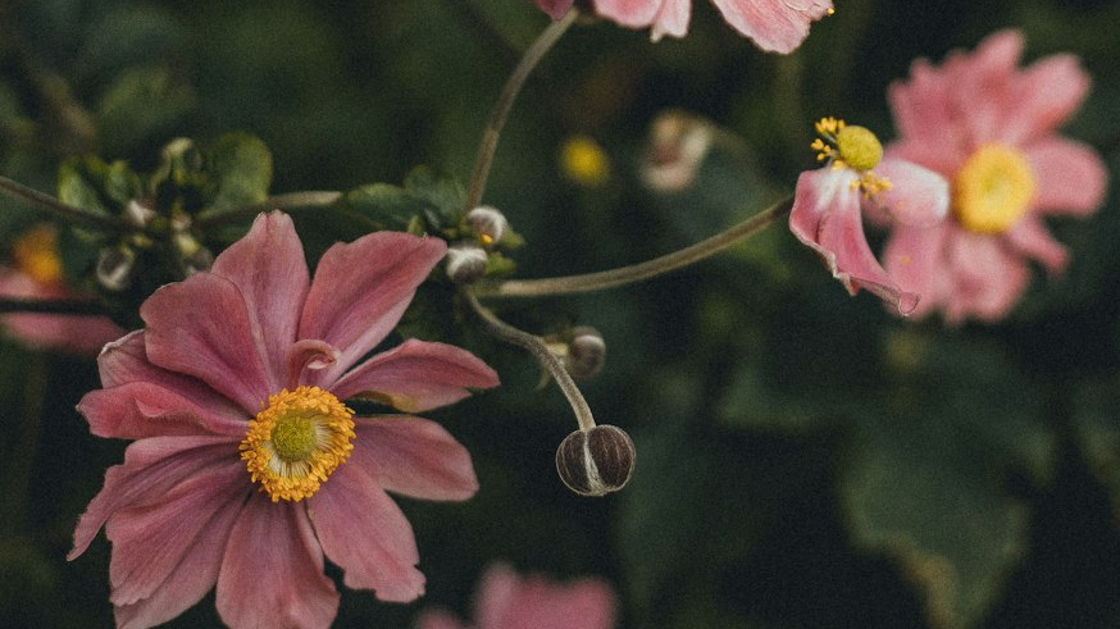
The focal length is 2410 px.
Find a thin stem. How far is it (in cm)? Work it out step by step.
Pixel: (643, 268)
Endpoints: (491, 299), (790, 206)
Span in pixels = sqrt((790 - 491)^2 + (299 - 206)^2) = 313 px
Physical span ≈ 4.2 cm
Distance from the camera = focal length * physical span / span in pixels = 2410 * 4.2 / 313 = 32.3 cm
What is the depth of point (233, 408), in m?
0.32
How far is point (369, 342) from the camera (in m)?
0.32
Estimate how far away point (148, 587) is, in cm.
31.0
